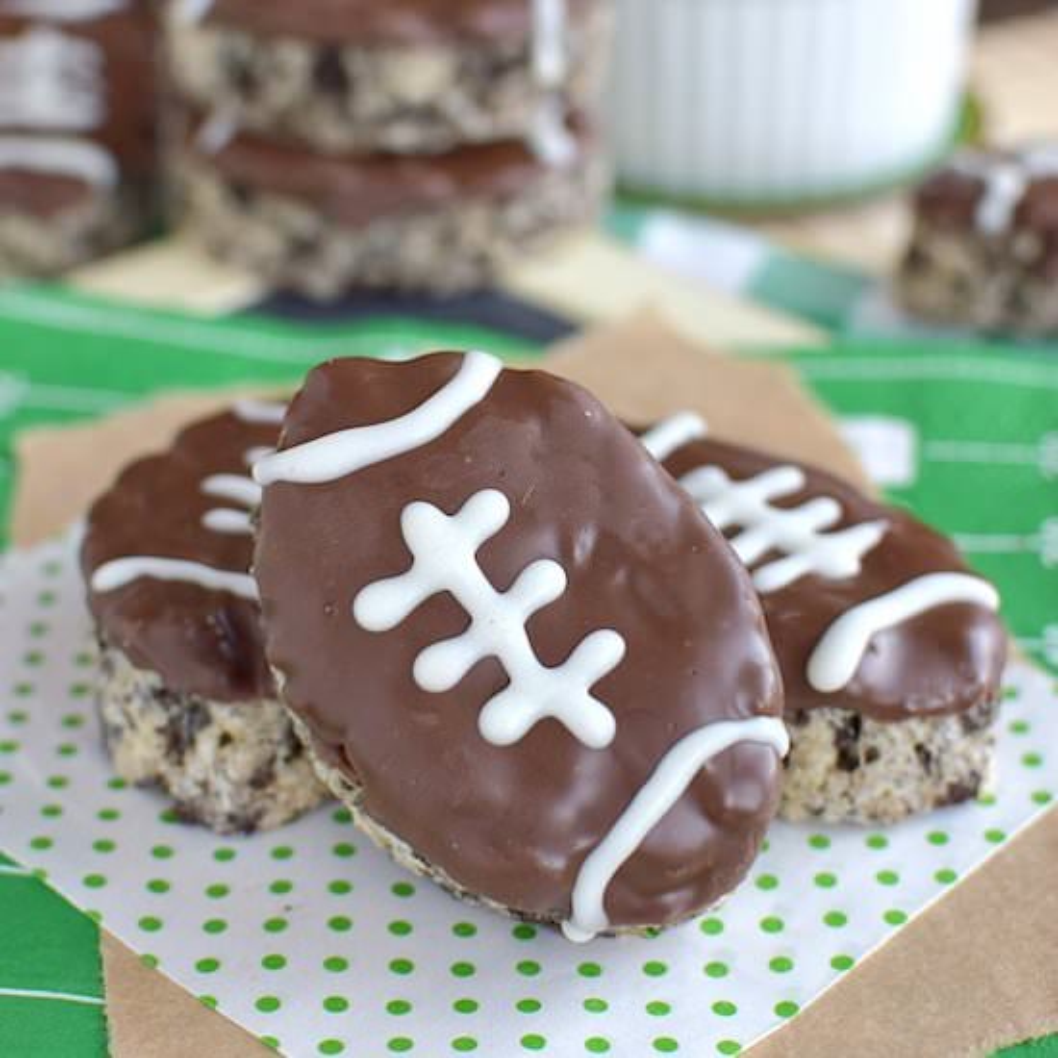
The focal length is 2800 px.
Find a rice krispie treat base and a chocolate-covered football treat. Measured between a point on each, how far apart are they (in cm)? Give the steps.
Rice krispie treat base: at (383, 239), depth ~ 57.0 cm
Chocolate-covered football treat: at (514, 641), depth ~ 33.3 cm
Offset across the image ~ 7.8 cm
Depth offset = 57.0 - 33.3 = 23.7 cm
Total distance = sqrt(offset across the image**2 + depth offset**2) = sqrt(7.8**2 + 23.7**2) = 25.0 cm
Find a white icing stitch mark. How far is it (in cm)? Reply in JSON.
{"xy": [493, 626], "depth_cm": 33.3}
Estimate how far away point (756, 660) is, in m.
0.335
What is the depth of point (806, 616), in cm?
36.6
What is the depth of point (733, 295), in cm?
59.1
